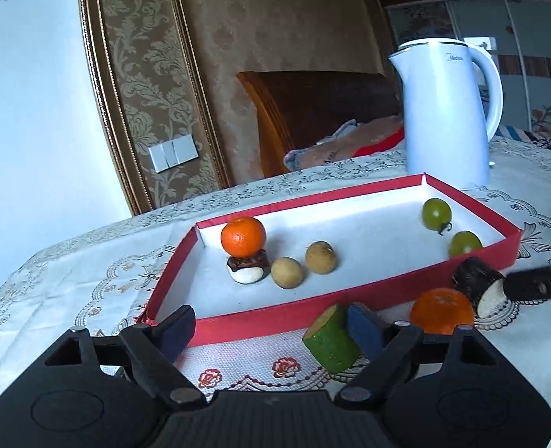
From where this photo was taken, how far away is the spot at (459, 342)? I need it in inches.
Relative to the camera, the spot at (459, 342) sits at a depth of 3.0 in.
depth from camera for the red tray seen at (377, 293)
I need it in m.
From where the picture was taken, the red tray seen at (377, 293) is about 0.190 m away.
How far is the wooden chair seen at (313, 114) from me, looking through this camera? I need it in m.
The wooden chair seen at (313, 114) is at a depth of 1.416 m.
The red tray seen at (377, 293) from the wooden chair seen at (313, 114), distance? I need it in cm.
The Euclidean distance from the red tray seen at (377, 293) to the wooden chair seen at (313, 114) measures 137.6 cm.
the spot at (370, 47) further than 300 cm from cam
nope
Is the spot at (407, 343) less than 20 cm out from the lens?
yep
